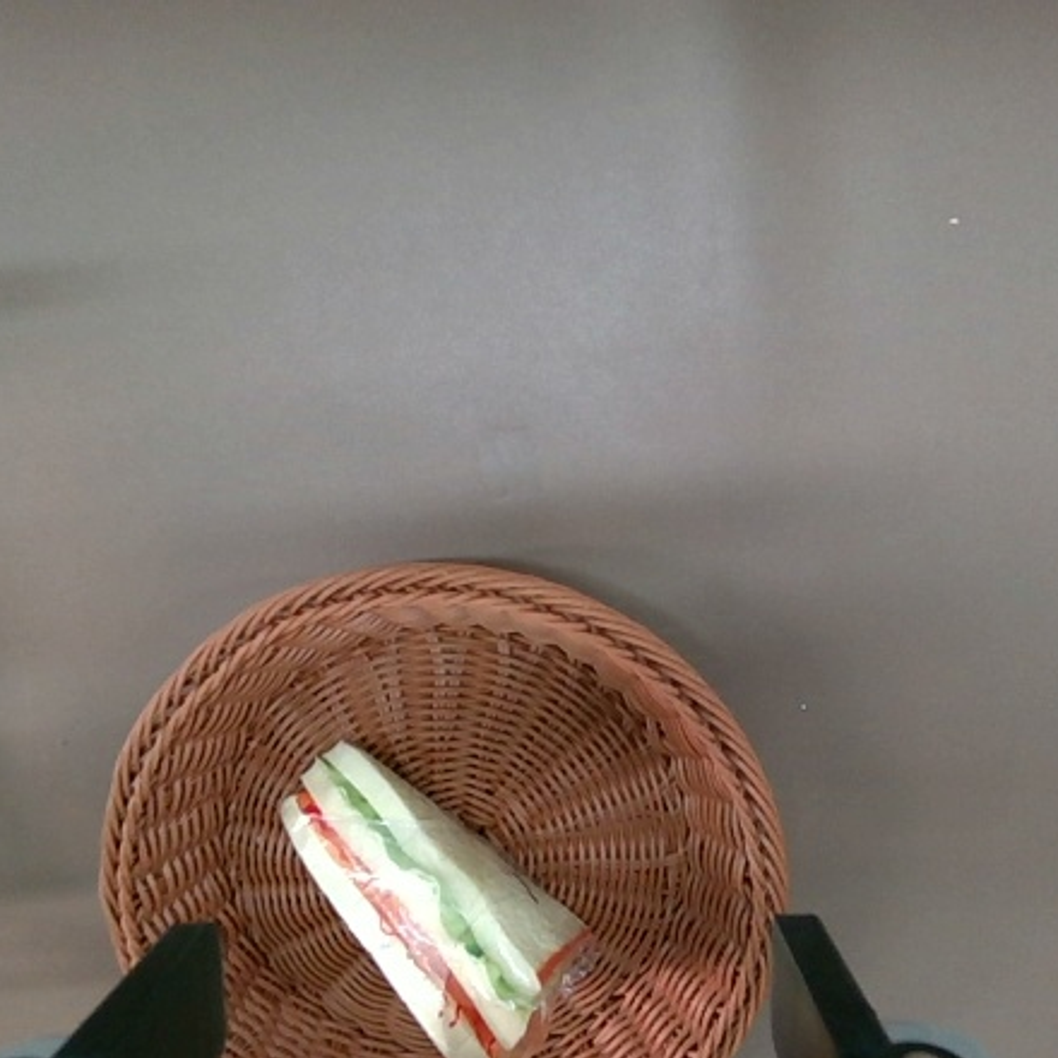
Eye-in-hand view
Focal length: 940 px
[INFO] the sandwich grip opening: 7 centimetres
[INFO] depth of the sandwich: 36 centimetres
